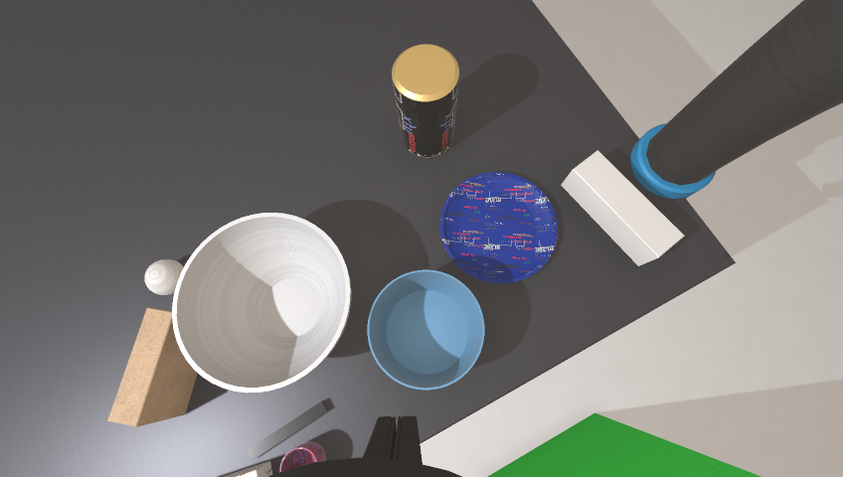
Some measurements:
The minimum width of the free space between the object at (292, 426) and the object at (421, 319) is 8.0 cm.
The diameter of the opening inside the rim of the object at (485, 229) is 12.6 cm.
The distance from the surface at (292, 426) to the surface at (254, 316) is 12.2 cm.
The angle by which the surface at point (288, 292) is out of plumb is 90°.
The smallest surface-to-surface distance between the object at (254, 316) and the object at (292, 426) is 5.1 cm.
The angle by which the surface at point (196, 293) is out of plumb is 17°.
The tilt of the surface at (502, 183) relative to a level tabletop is 24°.
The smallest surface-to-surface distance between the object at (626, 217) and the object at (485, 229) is 2.8 cm.
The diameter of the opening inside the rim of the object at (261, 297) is 15.5 cm.
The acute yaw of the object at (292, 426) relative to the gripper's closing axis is 31°.
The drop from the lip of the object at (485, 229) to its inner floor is 0.9 cm.
